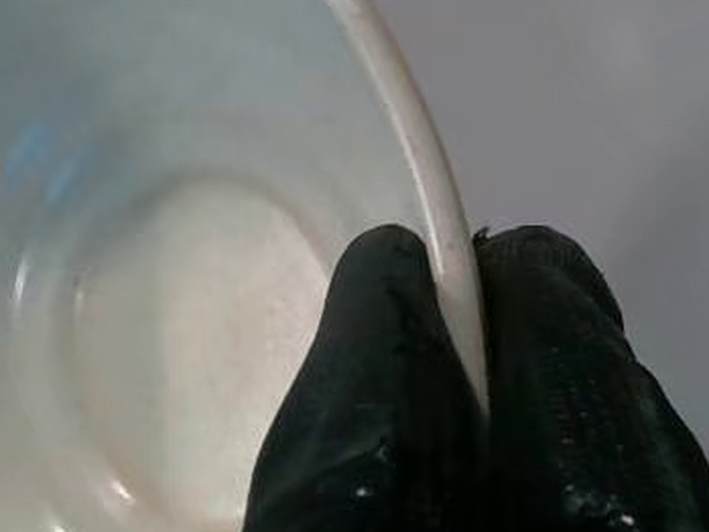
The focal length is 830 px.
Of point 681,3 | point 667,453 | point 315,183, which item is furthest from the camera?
point 681,3

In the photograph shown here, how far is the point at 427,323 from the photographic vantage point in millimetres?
75

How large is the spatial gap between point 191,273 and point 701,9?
0.145m

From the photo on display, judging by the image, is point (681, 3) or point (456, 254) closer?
point (456, 254)

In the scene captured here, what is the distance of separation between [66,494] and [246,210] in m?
0.069

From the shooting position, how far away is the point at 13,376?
0.569 ft

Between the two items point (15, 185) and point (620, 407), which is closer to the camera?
point (620, 407)

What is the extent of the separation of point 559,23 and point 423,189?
0.174m

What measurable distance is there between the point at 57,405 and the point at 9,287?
0.085ft

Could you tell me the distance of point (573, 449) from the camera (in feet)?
0.207

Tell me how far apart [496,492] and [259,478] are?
0.064 feet

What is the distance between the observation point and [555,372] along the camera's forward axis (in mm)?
68

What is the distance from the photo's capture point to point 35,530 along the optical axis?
0.170m

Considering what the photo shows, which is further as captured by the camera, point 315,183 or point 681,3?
point 681,3

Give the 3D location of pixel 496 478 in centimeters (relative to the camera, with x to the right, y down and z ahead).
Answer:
(1.2, 1.7, 6.9)

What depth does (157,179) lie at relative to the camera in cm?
15.9

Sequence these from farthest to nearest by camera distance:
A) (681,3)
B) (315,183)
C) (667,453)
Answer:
(681,3)
(315,183)
(667,453)

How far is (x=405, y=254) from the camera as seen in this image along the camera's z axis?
81mm

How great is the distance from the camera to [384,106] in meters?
0.081

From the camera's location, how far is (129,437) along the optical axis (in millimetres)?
164

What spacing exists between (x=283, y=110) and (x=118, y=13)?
0.033 meters

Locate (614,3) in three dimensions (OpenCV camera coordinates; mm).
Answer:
(73, -73, 222)

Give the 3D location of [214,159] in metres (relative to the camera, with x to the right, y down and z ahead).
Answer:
(-0.026, -0.020, 0.151)
